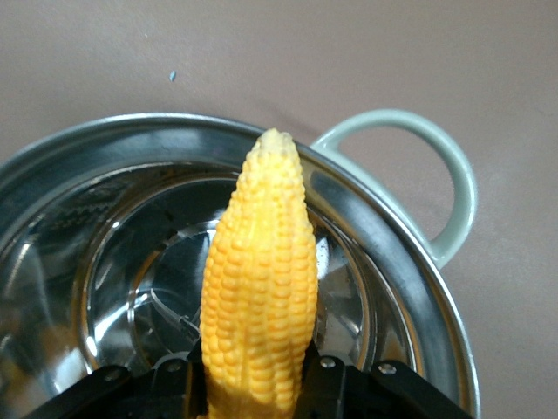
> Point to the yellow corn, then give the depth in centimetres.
[261, 279], 11 cm
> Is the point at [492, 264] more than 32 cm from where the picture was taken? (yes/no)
No.
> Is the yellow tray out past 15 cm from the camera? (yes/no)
I can't tell, because I don't see any yellow tray.
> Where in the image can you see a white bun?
I'd need a view that shows the white bun, and this one doesn't.
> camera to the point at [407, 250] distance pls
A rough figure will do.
Roughly 14 cm.
